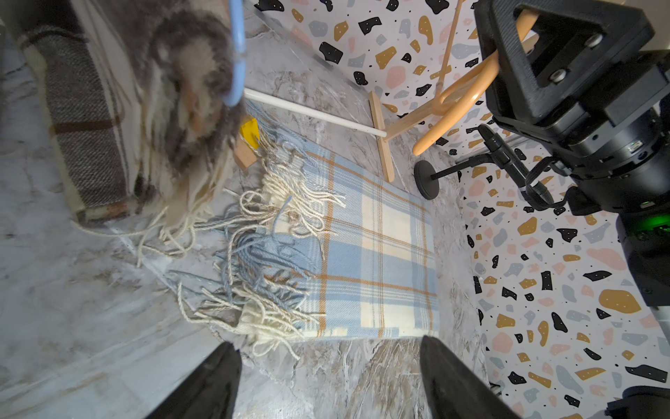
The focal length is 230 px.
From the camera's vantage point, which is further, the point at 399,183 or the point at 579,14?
the point at 399,183

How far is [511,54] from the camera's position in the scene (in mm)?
140

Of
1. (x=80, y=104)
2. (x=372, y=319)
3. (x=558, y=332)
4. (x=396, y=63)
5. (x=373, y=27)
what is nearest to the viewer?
(x=80, y=104)

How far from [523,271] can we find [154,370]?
3.044 feet

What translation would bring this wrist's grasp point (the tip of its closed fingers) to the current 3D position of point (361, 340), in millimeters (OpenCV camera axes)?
(54, 154, 323)

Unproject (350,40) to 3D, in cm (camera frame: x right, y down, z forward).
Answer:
(4.1, -35.6, 50.4)

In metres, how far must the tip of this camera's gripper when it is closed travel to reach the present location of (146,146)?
0.152

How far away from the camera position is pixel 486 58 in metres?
0.160

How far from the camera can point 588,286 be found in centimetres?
62.8

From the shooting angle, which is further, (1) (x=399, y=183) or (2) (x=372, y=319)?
(1) (x=399, y=183)

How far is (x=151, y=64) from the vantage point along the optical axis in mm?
93

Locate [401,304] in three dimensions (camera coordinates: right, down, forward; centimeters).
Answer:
(14.5, 16.8, 48.5)

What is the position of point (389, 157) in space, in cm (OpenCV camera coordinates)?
(14.5, -13.8, 57.8)

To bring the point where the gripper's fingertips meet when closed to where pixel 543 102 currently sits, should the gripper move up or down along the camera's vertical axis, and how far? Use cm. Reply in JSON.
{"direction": "up", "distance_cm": 11.6}

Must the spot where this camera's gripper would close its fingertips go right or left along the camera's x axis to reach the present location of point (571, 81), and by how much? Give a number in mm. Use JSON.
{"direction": "right", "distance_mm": 140}

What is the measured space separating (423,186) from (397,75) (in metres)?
0.273

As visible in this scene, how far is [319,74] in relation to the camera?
0.496 metres

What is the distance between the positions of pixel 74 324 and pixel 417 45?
686mm

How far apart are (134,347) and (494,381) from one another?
3.100 feet

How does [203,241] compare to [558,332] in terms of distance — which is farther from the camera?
[558,332]

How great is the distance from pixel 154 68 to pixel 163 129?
36 mm

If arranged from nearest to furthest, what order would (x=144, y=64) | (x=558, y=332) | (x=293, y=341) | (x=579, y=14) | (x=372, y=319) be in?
(x=144, y=64)
(x=579, y=14)
(x=293, y=341)
(x=372, y=319)
(x=558, y=332)

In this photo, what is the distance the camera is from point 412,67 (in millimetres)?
562

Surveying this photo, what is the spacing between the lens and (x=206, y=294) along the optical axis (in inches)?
11.04

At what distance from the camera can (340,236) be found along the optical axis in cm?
41.5

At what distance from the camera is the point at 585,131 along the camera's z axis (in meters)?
0.138

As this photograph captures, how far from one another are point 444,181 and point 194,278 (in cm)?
75.5
